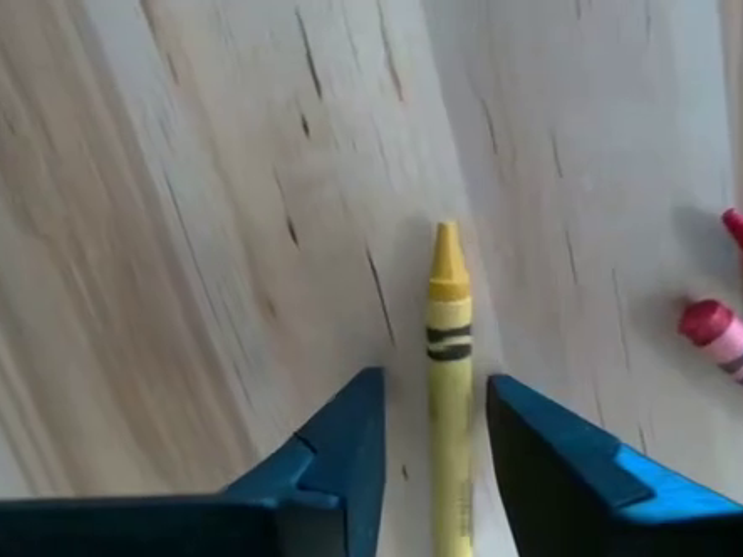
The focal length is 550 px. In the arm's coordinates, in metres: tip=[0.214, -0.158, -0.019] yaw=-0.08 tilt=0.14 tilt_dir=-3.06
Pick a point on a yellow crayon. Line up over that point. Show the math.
Yellow crayon: pixel (445, 403)
Going straight down, the gripper lands at: (453, 395)
Offset right in the picture ≈ -0.001 m
Offset up in the picture ≈ 0.005 m
Picture right, in the arm's axes = (cos(yaw), sin(yaw)) = (cos(-0.08), sin(-0.08)) = (0.997, -0.080)
Picture up, in the arm's axes = (-sin(yaw), cos(yaw)) = (0.080, 0.997)
Move = offset right × picture right + offset up × picture up = -0.001 × (0.997, -0.080) + 0.005 × (0.080, 0.997) = (-0.001, 0.005) m
Goal = tip + move = (0.214, -0.158) + (-0.001, 0.005) = (0.213, -0.153) m
Length of the move = √((-0.001)² + 0.005²) = 0.005 m
Lined up already (within 0.02 m)? 0.005 < 0.02, so yes
